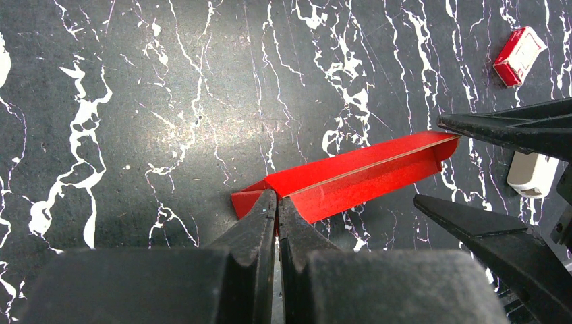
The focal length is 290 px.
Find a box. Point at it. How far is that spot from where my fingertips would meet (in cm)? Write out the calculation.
Where the fingertips would meet: pixel (276, 199), depth ~ 14.9 cm
Box: pixel (523, 47), depth ~ 35.1 cm
Forward = object depth - fingertip depth = 35.1 - 14.9 = 20.2 cm
Right of the fingertips ~ 29.8 cm
Down from the fingertips ~ -16.1 cm
Total distance = sqrt(forward**2 + right**2 + down**2) = sqrt(20.2**2 + 29.8**2 + (-16.1)**2) = 39.4 cm
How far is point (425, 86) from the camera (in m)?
0.308
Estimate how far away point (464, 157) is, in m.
0.325
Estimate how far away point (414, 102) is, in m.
0.301
